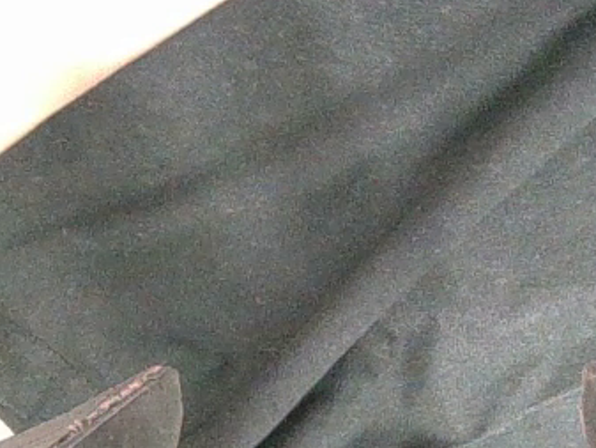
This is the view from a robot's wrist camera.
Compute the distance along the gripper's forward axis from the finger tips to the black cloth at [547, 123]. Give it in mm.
Approx. 67 millimetres.
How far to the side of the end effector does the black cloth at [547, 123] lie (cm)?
Right 4 centimetres.
